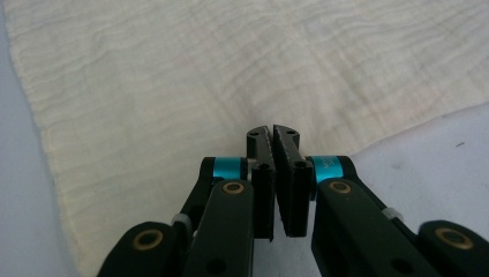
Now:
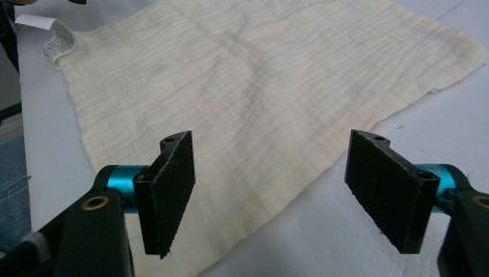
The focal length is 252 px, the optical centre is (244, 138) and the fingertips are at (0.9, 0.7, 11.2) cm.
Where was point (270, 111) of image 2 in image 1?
[290, 63]
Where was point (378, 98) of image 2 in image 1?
[450, 81]
